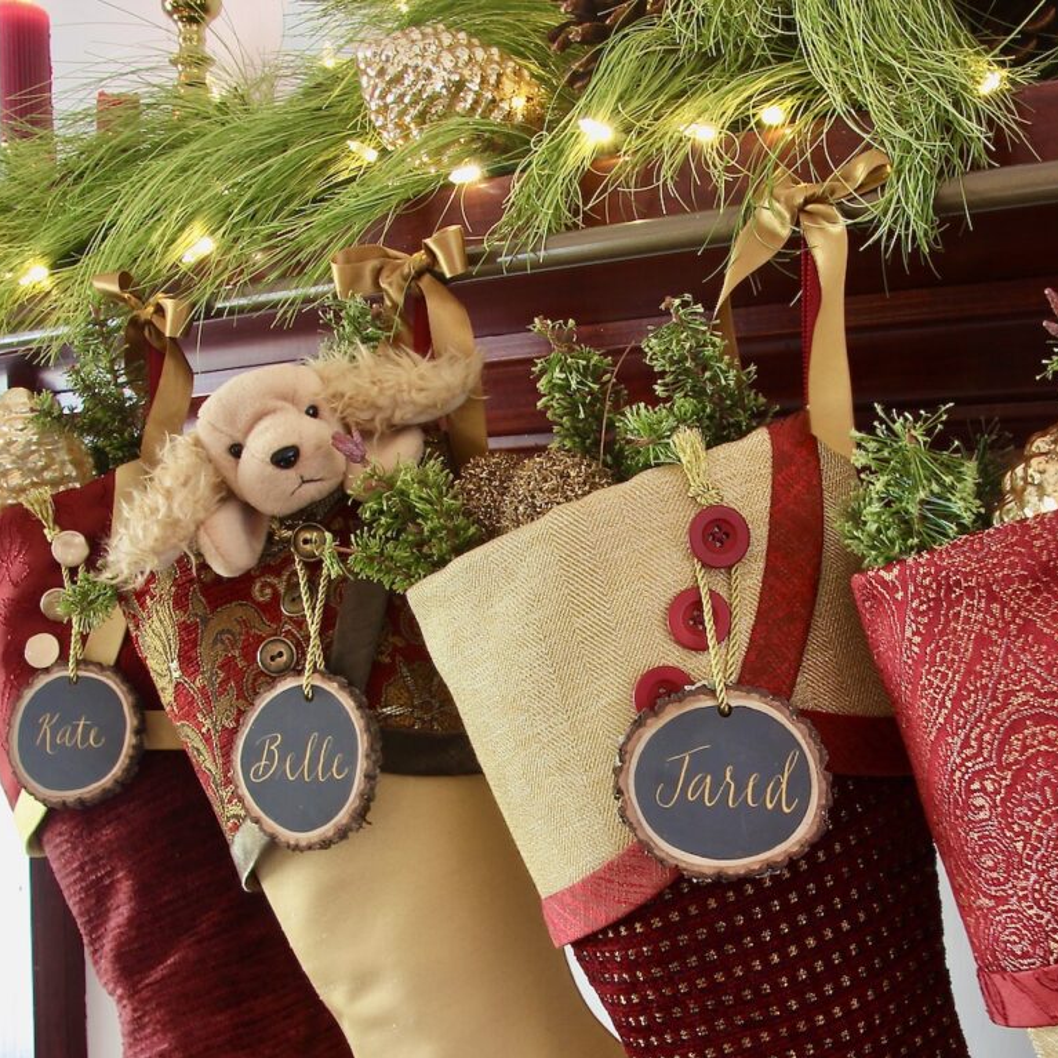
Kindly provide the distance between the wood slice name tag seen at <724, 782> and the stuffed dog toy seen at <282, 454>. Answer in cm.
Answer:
Approximately 25.9cm.
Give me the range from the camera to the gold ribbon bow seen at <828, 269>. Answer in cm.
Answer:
Approximately 94.7cm.
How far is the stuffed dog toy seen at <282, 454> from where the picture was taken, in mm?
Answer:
Approximately 1015mm.
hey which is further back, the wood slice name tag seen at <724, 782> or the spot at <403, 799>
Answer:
The spot at <403, 799>.
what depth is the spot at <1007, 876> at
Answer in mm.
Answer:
Approximately 879mm.
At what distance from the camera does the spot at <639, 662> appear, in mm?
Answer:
Approximately 951mm.
